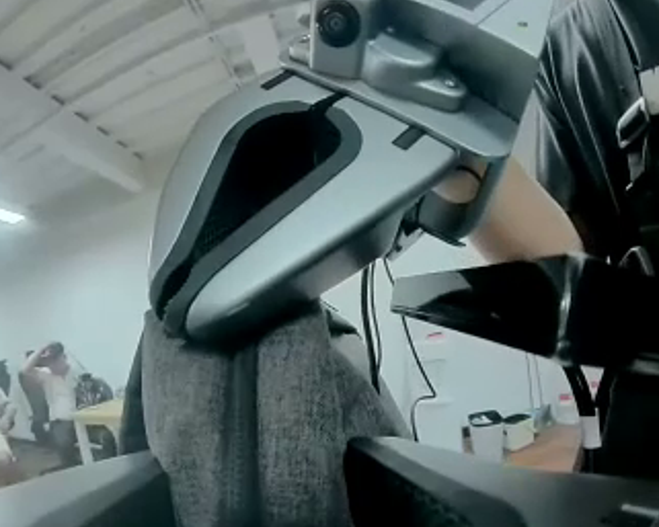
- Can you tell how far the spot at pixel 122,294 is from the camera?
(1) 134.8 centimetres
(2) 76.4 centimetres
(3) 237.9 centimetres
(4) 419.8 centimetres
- 3
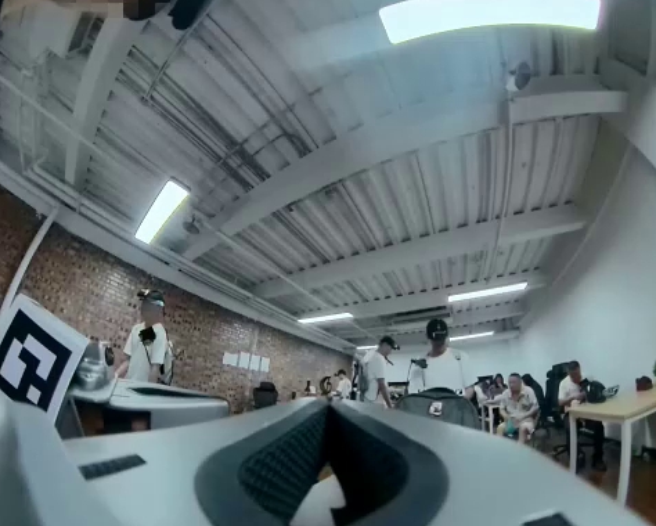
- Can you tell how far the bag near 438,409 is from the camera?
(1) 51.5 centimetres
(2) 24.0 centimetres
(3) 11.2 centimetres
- 1
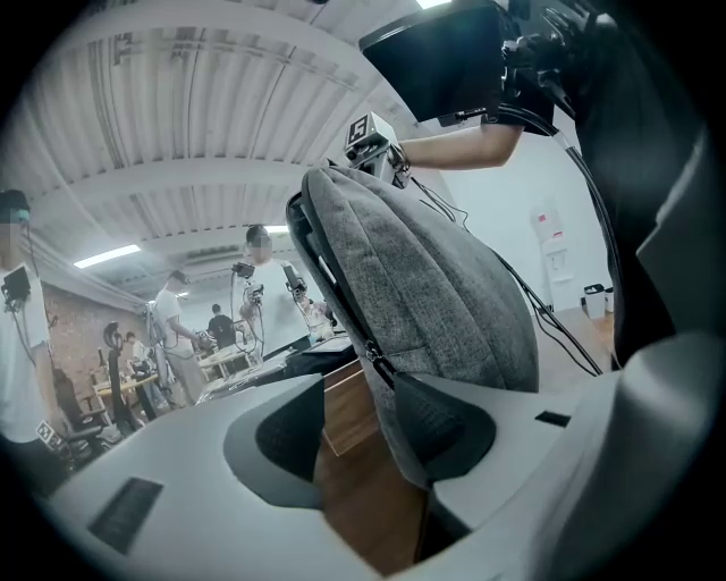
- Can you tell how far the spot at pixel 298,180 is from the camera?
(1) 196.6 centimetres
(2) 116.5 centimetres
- 1
